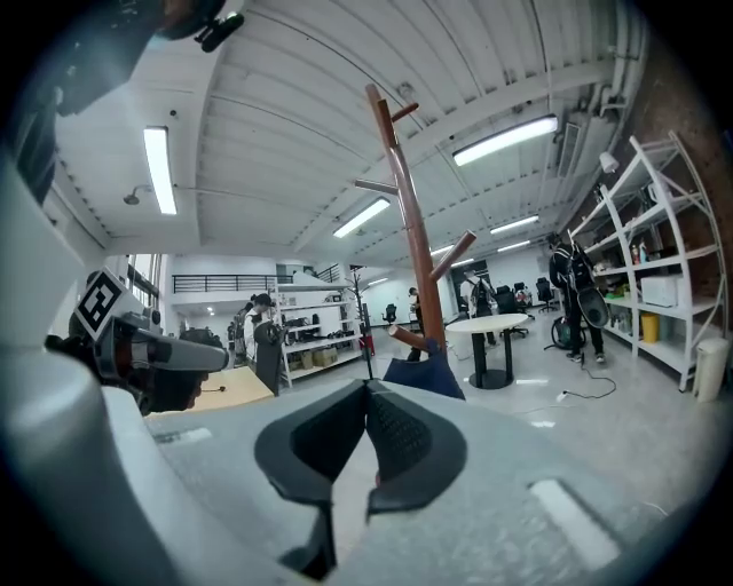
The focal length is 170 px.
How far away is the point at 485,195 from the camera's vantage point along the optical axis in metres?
2.660

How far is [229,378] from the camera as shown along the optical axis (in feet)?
3.456

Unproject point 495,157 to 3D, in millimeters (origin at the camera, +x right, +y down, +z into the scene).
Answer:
(1760, -1960, 1736)

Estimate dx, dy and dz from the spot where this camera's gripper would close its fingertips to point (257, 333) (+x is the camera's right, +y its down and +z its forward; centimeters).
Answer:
(-85.2, 23.4, 105.0)

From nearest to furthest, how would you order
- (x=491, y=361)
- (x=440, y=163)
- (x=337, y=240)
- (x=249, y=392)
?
(x=249, y=392), (x=440, y=163), (x=491, y=361), (x=337, y=240)

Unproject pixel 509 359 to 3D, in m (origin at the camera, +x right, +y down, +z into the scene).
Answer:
(1.581, 0.736, 1.604)

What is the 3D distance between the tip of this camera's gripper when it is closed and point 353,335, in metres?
4.126

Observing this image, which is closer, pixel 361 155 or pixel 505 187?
pixel 361 155

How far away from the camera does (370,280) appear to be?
529.7 centimetres

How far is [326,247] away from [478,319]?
3.608 metres

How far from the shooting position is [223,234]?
2.508 m

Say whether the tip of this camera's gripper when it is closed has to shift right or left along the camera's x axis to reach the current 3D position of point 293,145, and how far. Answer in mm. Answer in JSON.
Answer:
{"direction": "left", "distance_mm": 789}

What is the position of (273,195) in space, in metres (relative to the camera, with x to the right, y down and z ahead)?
(-1.357, -1.401, 2.022)

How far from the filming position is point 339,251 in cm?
451.2

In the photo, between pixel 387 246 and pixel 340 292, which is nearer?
pixel 340 292

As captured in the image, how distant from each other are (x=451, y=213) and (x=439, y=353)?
12.916 feet

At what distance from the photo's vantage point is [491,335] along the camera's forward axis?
119.99 inches

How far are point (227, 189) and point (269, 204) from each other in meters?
0.645

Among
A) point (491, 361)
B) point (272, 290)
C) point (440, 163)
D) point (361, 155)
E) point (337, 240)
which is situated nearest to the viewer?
point (361, 155)

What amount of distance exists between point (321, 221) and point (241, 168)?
148.6 centimetres

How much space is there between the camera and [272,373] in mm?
949

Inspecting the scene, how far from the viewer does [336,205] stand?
2.448m

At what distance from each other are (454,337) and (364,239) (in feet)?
11.446

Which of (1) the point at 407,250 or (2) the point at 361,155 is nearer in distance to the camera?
(2) the point at 361,155

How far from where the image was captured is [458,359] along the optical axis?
2753 millimetres

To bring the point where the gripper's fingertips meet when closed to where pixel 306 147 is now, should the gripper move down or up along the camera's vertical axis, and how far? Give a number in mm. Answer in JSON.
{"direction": "up", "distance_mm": 1617}

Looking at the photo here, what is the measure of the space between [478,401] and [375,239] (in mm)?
3820
